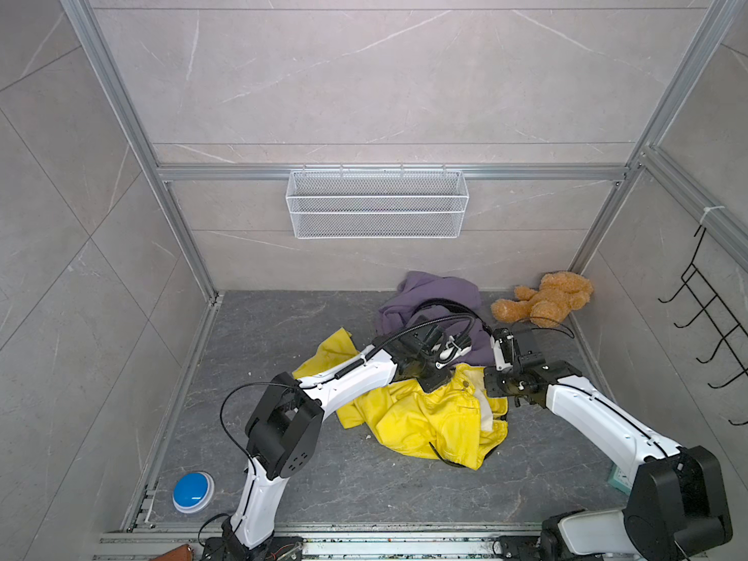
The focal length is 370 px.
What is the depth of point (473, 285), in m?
1.25
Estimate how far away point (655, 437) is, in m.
0.46
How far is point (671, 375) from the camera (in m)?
0.84
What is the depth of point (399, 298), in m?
1.18
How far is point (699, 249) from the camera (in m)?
0.76
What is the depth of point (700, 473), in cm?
44.6
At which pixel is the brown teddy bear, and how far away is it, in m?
(558, 294), 1.109 m
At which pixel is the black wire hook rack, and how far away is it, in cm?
(696, 286), 77.5 cm
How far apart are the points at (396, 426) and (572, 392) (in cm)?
40.0
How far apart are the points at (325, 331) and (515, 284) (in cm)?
65.0
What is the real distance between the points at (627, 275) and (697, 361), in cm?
33.9
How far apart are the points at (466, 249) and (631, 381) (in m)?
0.57
